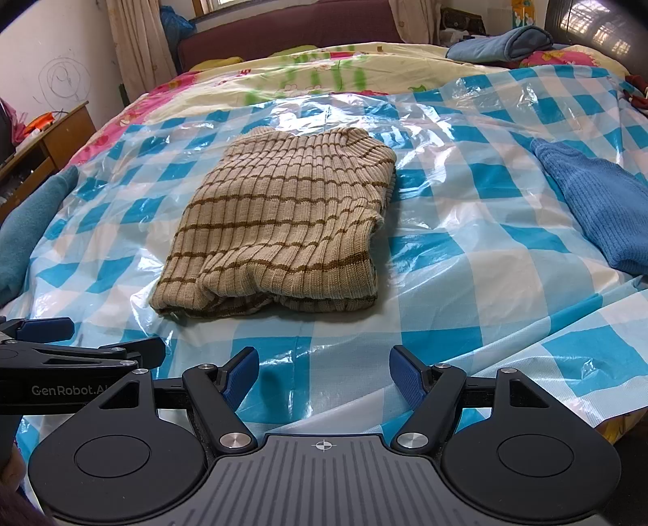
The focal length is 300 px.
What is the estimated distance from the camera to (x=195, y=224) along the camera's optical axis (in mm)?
243

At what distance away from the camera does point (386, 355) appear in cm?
17.6

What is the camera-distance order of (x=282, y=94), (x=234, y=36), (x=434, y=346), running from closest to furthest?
(x=434, y=346)
(x=282, y=94)
(x=234, y=36)

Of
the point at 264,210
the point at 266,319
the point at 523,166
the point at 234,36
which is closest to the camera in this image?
the point at 266,319

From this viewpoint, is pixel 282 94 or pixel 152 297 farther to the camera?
pixel 282 94

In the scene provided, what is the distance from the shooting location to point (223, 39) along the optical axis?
62.32 inches

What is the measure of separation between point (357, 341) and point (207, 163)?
384mm

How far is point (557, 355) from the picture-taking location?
129 millimetres

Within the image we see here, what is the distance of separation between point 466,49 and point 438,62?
1.307 ft

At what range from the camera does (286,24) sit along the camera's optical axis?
151.1cm

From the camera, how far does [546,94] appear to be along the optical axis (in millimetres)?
376

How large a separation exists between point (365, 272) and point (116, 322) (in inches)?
8.35

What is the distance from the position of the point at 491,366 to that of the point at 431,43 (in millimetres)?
2063

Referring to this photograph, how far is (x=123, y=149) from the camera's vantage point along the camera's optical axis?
48.2cm

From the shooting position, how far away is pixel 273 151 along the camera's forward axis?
1.051 feet

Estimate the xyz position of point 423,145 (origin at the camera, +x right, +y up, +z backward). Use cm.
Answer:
(12.9, 17.6, -35.9)

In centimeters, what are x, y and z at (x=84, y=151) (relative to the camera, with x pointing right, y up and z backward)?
(-80.5, 42.5, -70.3)

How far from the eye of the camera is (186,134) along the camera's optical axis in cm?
51.4

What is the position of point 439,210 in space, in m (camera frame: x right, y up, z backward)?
(0.111, 0.066, -0.276)

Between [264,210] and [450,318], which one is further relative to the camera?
[264,210]

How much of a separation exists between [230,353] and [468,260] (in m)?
0.178

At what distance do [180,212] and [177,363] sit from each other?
0.210 m

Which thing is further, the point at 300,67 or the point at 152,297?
the point at 300,67
